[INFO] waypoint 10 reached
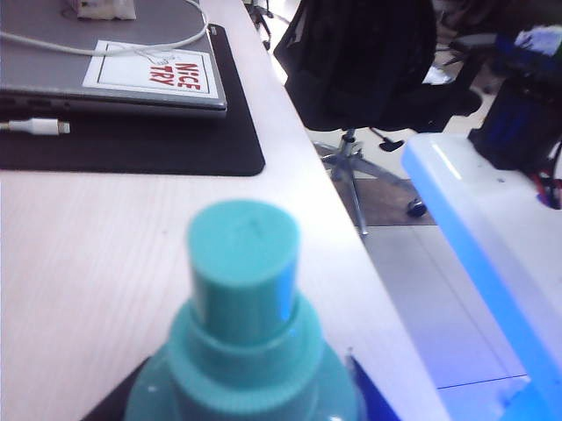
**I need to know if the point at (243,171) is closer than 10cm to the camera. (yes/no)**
No.

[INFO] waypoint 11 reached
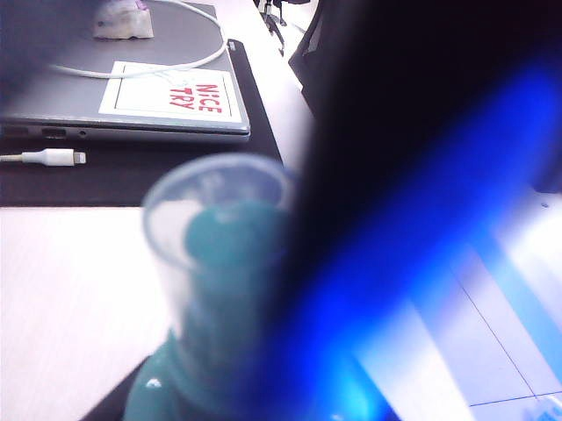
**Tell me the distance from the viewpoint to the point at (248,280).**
19.2cm.

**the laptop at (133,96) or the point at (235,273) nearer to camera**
The point at (235,273).

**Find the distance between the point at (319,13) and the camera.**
98.5cm.

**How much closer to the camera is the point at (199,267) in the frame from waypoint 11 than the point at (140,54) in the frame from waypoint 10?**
12.5cm.

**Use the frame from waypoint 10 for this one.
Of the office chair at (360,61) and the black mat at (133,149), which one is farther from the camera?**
The office chair.

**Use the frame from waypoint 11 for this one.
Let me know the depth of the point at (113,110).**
25.5cm.

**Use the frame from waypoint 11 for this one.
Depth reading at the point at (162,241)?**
20.4cm.

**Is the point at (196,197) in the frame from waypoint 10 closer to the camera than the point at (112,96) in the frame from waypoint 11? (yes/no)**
Yes.

